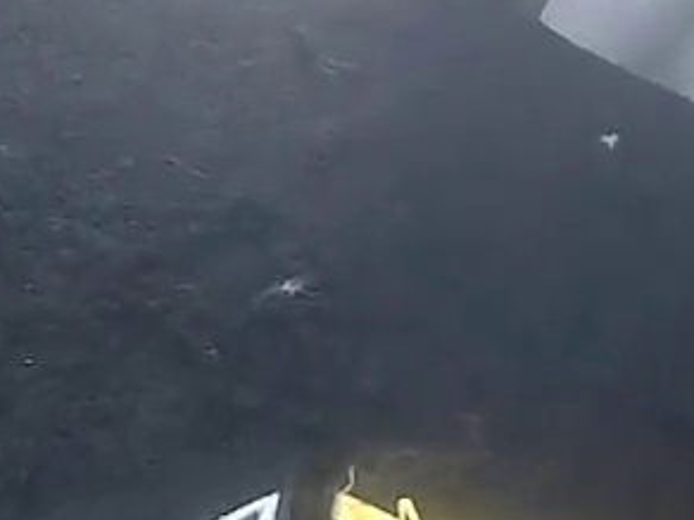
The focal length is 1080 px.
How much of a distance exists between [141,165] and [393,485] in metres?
0.12

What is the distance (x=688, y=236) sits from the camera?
0.35 metres

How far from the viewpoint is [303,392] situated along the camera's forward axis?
25.7 cm

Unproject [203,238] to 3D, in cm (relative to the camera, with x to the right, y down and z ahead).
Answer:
(-3.8, -0.5, 28.6)

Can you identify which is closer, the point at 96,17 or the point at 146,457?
the point at 146,457

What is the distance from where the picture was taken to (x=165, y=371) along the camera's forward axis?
0.824 ft

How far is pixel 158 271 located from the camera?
0.895 feet

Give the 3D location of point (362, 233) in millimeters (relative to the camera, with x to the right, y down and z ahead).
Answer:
(4, -7, 304)

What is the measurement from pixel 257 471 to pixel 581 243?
0.14 meters

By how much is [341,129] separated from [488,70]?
7.7cm

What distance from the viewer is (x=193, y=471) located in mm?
233

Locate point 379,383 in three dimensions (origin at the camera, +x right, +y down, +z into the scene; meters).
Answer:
(0.008, 0.031, 0.266)

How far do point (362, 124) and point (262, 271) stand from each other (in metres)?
0.08

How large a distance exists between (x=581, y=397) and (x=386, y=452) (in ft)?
0.20

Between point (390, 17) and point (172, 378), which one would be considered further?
point (390, 17)

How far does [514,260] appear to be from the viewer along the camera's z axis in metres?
0.31

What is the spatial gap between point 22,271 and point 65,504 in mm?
65

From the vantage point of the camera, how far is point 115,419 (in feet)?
0.78

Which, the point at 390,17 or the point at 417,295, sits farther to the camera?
the point at 390,17

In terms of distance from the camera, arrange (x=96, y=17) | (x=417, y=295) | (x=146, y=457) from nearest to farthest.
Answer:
(x=146, y=457) → (x=417, y=295) → (x=96, y=17)

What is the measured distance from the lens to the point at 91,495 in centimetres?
22.3

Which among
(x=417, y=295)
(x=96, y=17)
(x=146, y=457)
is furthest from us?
(x=96, y=17)

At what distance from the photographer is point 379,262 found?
0.30m
